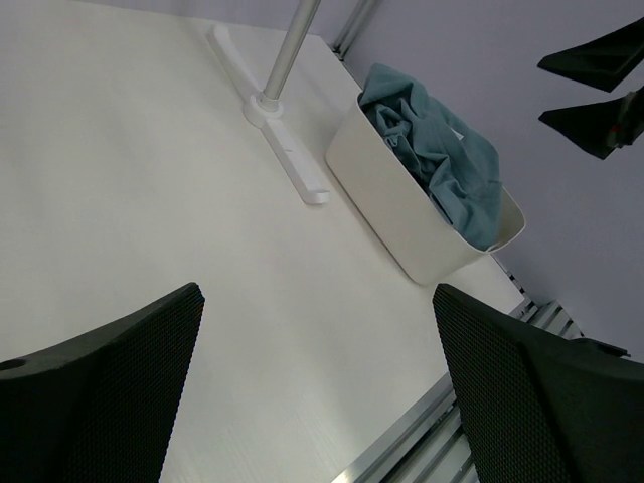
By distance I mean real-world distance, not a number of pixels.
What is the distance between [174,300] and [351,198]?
18.69 inches

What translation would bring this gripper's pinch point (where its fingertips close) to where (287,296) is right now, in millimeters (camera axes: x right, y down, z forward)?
(-40, 40, 302)

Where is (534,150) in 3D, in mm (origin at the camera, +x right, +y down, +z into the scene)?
(382, -171, 703)

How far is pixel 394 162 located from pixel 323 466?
352 millimetres

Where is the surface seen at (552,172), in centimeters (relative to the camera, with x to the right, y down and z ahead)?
(40.8, -12.9, 69.1)

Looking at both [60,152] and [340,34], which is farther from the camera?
[340,34]

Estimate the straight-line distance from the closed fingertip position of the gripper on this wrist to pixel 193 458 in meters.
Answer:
0.254

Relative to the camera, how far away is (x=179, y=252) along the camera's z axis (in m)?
0.415

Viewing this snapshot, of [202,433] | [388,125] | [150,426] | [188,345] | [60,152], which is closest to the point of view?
[150,426]

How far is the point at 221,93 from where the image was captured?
0.594m

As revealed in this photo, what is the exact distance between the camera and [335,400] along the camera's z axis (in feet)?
1.346

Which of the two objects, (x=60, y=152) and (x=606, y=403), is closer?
(x=606, y=403)

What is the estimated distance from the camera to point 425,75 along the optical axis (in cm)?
81.3

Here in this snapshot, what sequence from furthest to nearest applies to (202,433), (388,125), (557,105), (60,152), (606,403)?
1. (557,105)
2. (388,125)
3. (60,152)
4. (202,433)
5. (606,403)

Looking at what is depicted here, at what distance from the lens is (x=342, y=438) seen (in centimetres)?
39.1

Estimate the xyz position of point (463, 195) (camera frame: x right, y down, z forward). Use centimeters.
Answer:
(17.8, -6.3, 49.7)

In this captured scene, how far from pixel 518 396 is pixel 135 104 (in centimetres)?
54.2

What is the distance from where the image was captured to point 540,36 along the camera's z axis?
65.2 centimetres

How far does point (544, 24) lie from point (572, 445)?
0.772m

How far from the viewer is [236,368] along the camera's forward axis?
37.7 cm

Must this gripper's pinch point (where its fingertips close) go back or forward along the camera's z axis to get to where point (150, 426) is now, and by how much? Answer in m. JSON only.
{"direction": "back", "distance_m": 0.042}

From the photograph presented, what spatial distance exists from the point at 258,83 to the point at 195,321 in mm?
556

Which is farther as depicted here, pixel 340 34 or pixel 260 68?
pixel 340 34

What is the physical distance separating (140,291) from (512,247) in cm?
68.1

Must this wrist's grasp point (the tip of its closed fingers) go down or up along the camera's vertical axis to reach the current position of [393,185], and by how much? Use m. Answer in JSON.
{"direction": "up", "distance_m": 0.097}

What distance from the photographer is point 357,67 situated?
0.923 meters

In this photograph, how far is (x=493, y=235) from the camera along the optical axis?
0.514 metres
